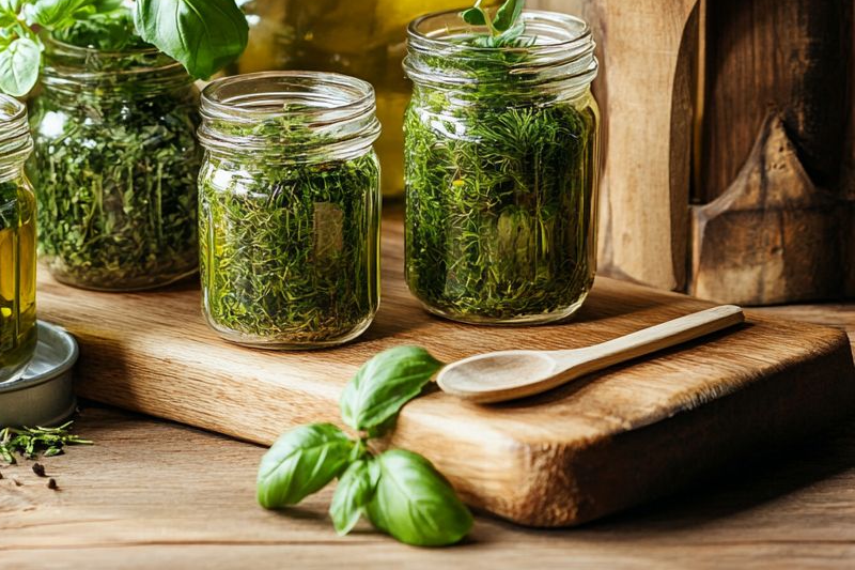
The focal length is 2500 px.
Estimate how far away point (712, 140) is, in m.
1.07
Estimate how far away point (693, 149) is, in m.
1.07
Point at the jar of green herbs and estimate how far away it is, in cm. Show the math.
Location: (501, 163)
Opposite edges: (501, 8), (501, 321)
Apparent size = 321 - 8 = 313 px
True size ~ 12.2 cm
Distance = focal length * true size / apparent size = 2500 * 12.2 / 313 = 97.4 cm
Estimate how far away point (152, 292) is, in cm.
103.9
